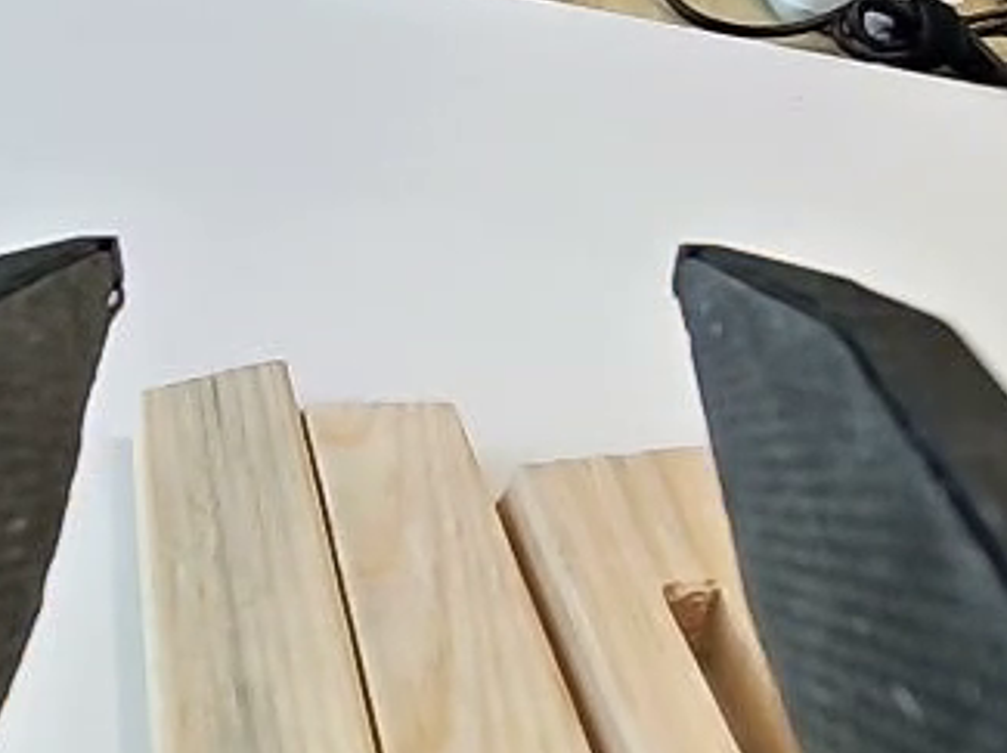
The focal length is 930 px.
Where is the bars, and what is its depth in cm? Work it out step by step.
Pixel: (348, 717)
Edge pixels: (151, 677), (355, 660)
Span in the image = √((355 - 151)² + (677 - 660)²) = 205 px
True span ≈ 3.4 cm
Distance from the camera = focal length × true span / span in the image = 930 × 3.4 / 205 = 15.4 cm
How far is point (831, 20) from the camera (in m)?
0.46
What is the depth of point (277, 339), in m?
0.25
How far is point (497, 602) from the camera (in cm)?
17.6
